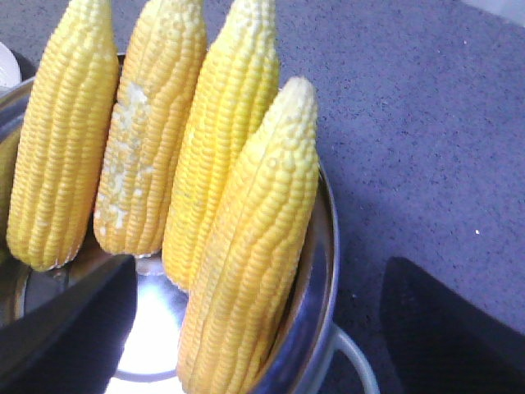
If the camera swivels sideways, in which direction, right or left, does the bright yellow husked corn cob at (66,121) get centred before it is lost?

Left.

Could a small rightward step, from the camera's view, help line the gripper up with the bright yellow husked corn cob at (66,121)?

No.

